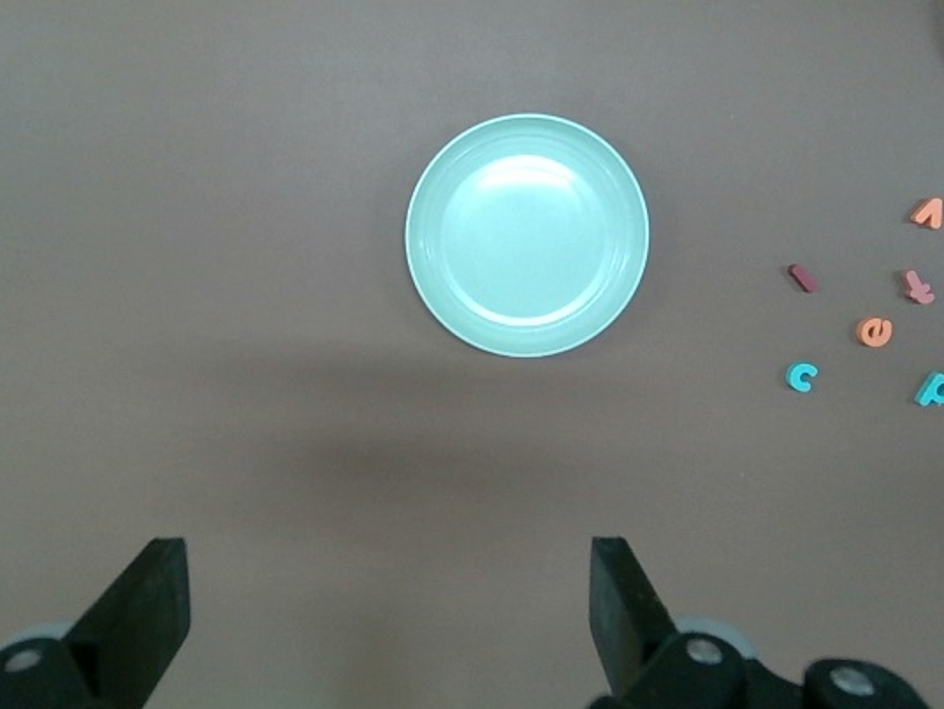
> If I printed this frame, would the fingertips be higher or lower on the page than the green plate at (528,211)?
lower
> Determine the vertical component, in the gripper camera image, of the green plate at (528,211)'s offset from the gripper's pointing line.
up by 95 mm
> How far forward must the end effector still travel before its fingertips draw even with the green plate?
around 417 mm
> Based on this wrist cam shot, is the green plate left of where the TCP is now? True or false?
false
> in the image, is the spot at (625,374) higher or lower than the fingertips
higher
